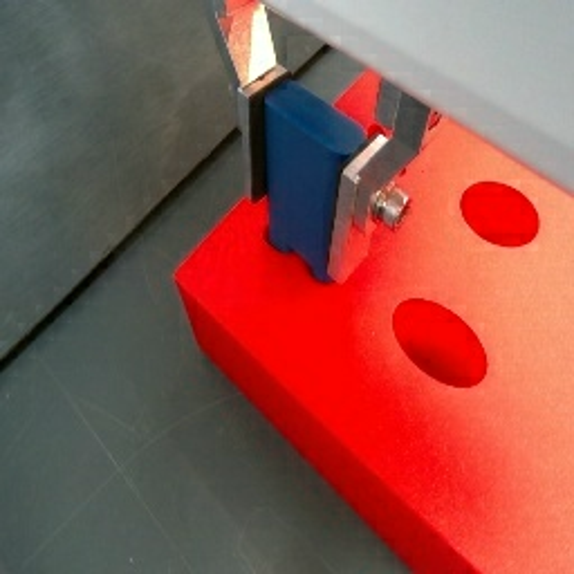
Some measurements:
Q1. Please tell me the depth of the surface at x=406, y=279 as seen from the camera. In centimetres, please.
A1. It's 14.8 centimetres away.

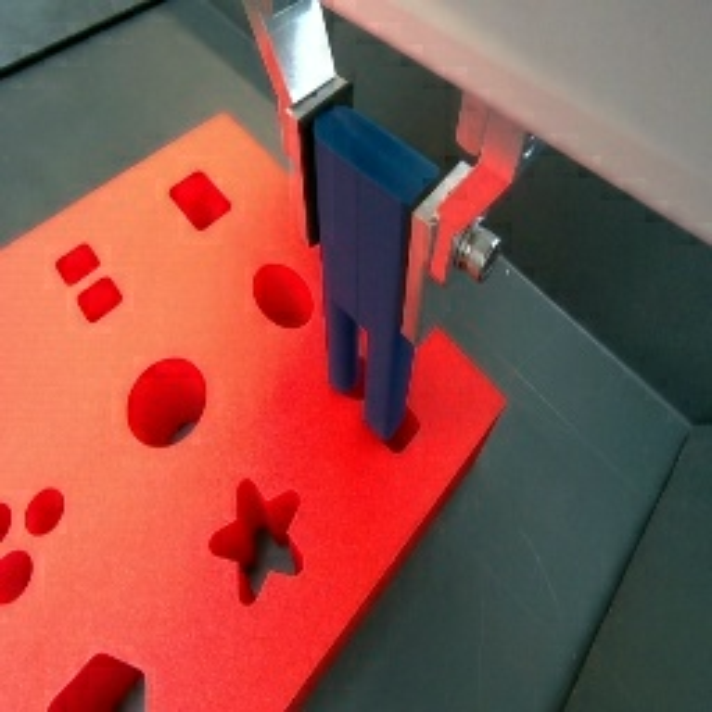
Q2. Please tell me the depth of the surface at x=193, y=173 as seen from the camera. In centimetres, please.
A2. It's 26.2 centimetres away.

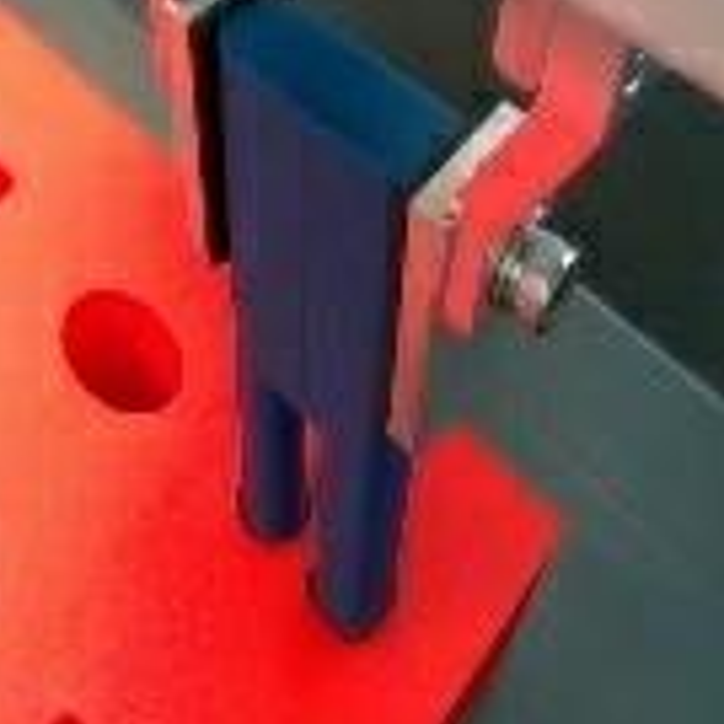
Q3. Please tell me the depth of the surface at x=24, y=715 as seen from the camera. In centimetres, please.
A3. It's 16.7 centimetres away.

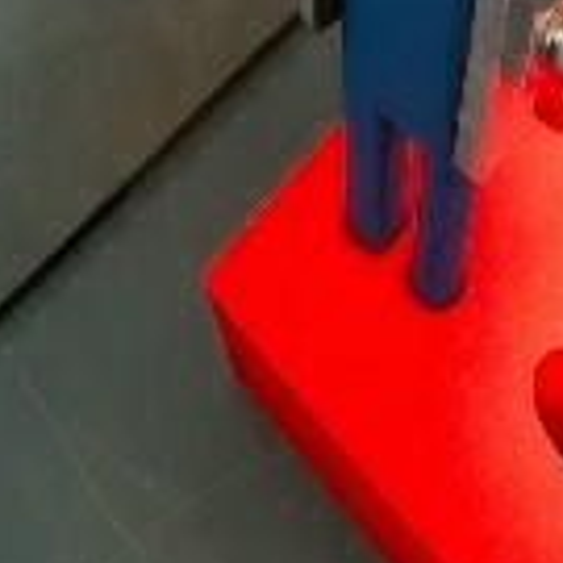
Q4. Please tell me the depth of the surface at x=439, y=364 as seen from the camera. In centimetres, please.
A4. It's 18.0 centimetres away.

